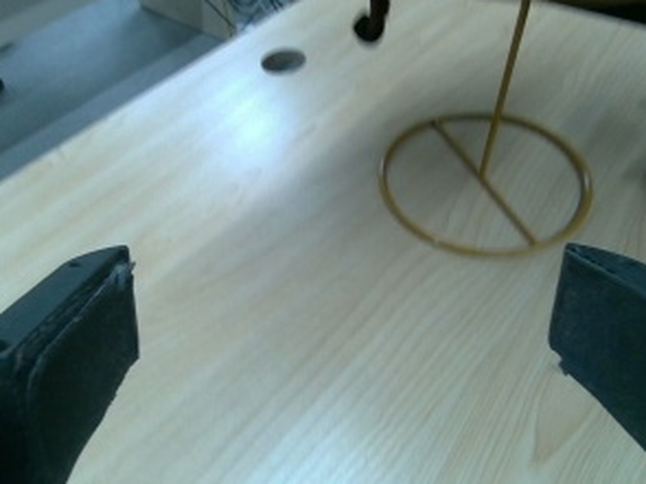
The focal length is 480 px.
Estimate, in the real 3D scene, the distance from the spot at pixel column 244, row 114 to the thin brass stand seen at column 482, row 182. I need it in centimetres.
Estimated: 23.0 centimetres.

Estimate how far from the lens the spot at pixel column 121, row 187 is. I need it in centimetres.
The depth is 41.0 centimetres.

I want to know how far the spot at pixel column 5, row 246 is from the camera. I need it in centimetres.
I'd estimate 37.6 centimetres.

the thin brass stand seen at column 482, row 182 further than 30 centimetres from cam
Yes

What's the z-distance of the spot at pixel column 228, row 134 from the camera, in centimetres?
I'd say 44.2 centimetres.

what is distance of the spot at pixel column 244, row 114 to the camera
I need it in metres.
Depth: 0.459 metres.

